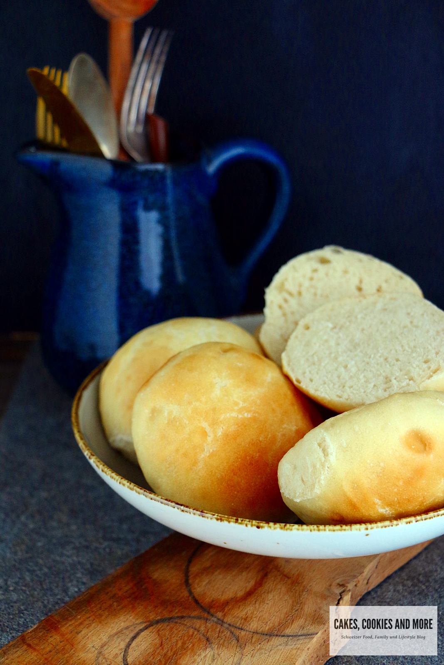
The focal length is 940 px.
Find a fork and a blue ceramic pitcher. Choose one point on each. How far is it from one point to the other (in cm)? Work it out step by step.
Fork: pixel (144, 91), depth ≈ 66.1 cm
Blue ceramic pitcher: pixel (137, 250), depth ≈ 62.2 cm
Offset in the image plane ≈ 11.5 cm
Depth offset = 66.1 - 62.2 = 3.9 cm
Distance = √(offset in the image plane² + depth offset²) = √(11.5² + 3.9²) = 12.1 cm
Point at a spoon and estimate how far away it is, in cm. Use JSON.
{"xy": [94, 102], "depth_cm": 62.7}
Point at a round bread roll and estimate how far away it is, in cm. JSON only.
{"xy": [219, 430], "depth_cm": 48.0}
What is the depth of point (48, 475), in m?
0.609
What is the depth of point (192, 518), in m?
0.450
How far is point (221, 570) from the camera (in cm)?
49.6
